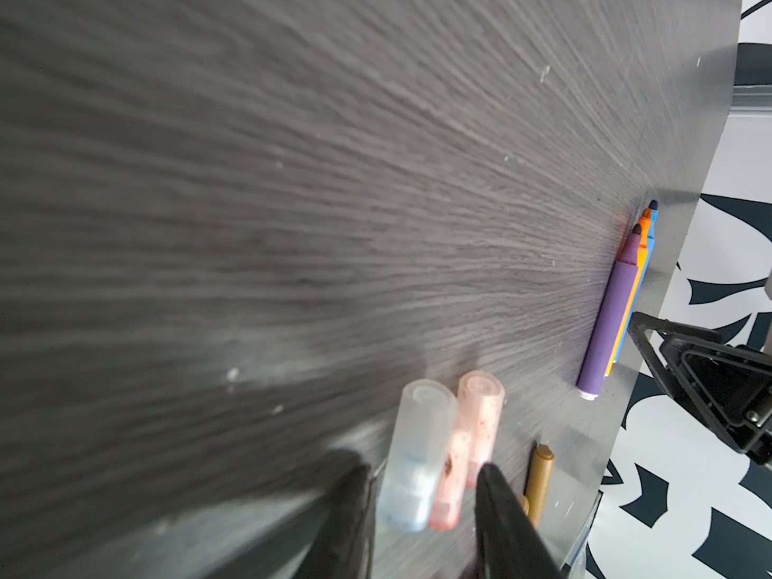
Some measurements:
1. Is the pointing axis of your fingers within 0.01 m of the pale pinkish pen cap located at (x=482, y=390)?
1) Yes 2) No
2
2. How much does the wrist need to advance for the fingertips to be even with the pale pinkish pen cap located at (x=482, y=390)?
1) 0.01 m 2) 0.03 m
2
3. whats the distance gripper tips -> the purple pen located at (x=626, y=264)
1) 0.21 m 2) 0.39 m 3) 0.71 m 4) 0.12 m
1
